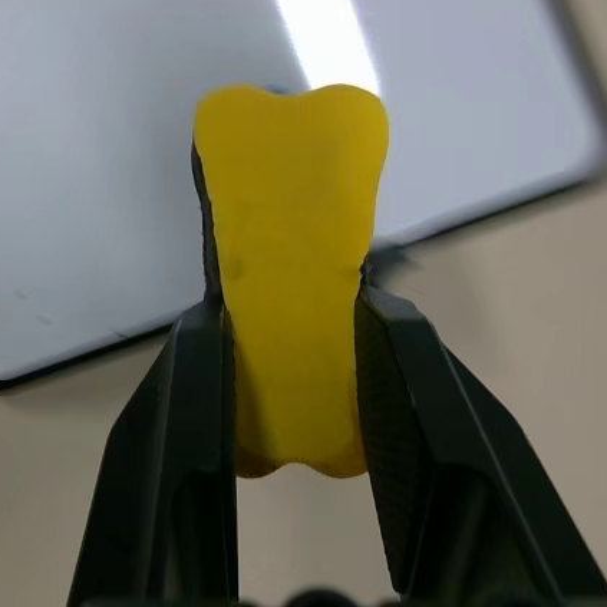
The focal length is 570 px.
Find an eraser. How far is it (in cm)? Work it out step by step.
Pixel: (290, 277)
Endpoints: (291, 95), (291, 462)
Size in pixels = 462 − 95 = 367 px
Physical size ≈ 6.1 cm
Depth = focal length × physical size ÷ size in pixels = 570 × 6.1 ÷ 367 = 9.5 cm
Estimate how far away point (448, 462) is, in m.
0.062
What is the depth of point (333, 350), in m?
0.090
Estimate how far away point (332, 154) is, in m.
0.094
